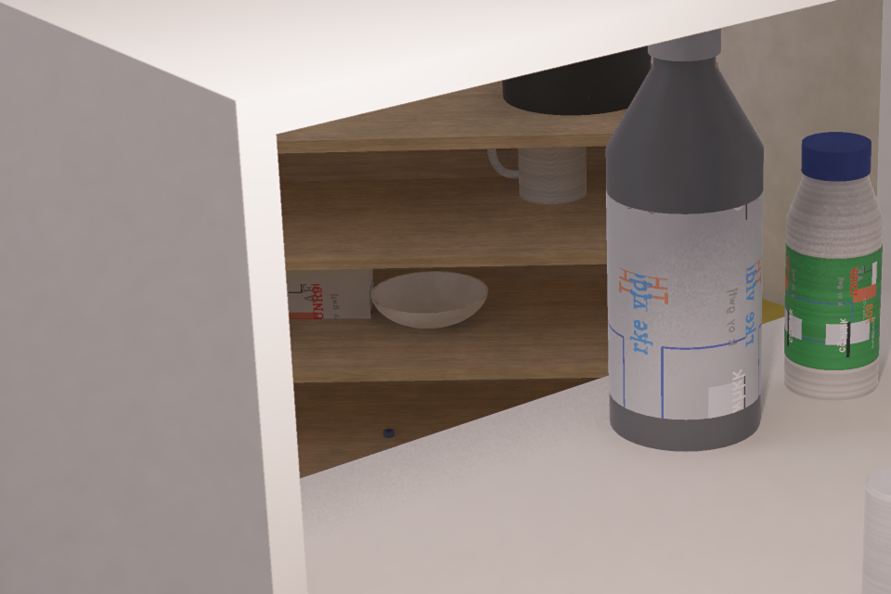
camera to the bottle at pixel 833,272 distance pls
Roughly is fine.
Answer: 39 in
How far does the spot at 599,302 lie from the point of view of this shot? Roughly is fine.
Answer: 106 in
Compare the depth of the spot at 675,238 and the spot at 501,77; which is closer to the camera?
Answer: the spot at 501,77
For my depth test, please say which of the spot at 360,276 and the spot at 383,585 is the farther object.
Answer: the spot at 360,276
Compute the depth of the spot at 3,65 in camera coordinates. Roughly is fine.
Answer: 27 in
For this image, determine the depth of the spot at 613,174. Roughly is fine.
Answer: 37 in
